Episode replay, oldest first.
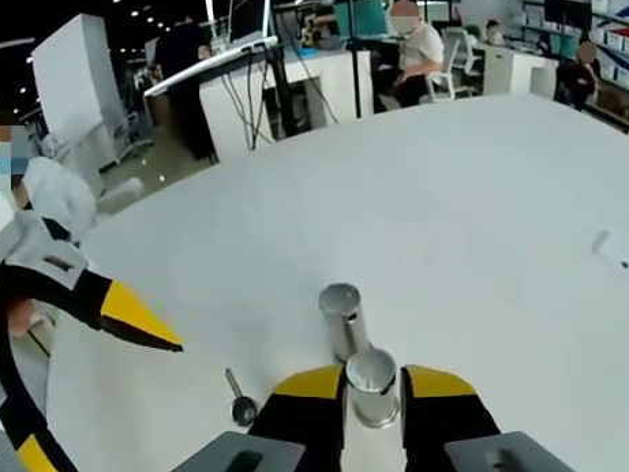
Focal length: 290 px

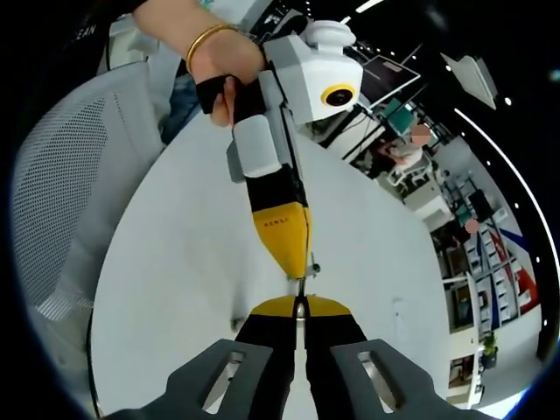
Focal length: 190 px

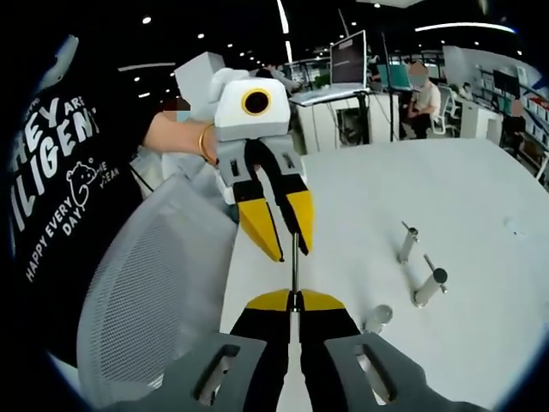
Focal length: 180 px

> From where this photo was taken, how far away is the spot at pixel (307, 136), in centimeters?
192.4 cm
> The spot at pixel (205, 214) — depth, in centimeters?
33.3 cm
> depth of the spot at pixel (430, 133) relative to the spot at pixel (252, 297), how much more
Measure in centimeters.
131.6 cm
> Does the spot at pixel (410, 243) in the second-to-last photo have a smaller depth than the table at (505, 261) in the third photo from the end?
nope
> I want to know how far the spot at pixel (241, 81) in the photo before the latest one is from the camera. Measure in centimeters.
10.2 cm
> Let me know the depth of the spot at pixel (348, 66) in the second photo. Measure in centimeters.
9.2 cm
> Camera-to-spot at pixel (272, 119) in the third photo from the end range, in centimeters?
205.7 cm
